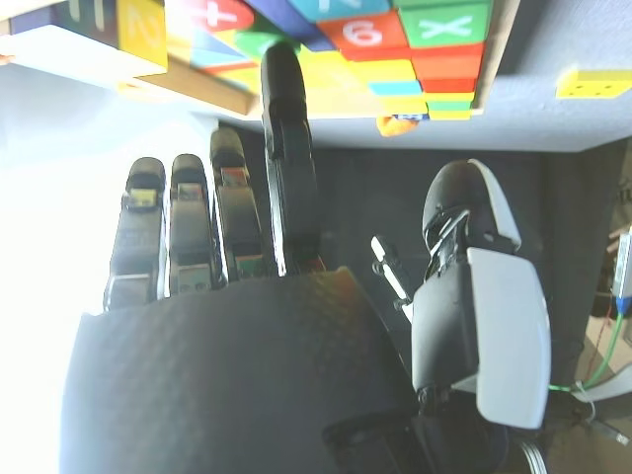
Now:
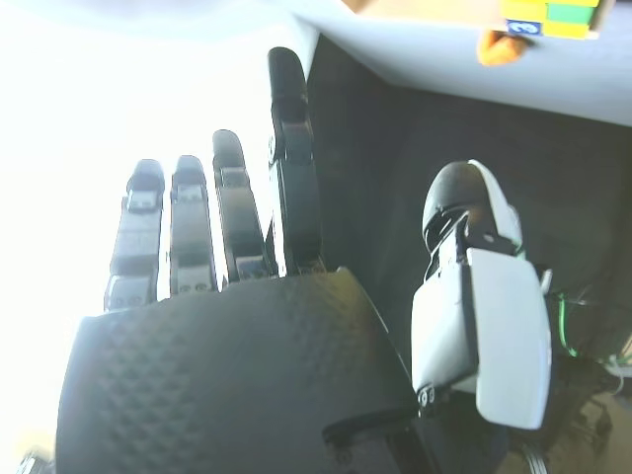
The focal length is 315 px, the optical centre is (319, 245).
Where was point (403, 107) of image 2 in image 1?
[324, 167]
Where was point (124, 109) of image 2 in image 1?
[7, 249]
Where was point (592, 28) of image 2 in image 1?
[476, 107]
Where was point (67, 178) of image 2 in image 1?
out of view
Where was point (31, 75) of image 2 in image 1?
out of view
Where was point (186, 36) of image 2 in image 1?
[68, 156]
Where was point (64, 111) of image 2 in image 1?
out of view
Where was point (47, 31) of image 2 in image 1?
out of view
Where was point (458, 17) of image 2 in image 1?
[345, 109]
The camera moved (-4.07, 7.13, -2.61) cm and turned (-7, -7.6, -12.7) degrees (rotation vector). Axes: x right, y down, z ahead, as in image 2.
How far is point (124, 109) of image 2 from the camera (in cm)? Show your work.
Match in image 1: (7, 249)
Lens distortion: too large to triangulate
Depth by eye ≈ 42.2 cm
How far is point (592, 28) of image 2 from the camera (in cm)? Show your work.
Match in image 1: (476, 107)
Lens distortion: too large to triangulate
Depth by eye ≈ 23.1 cm
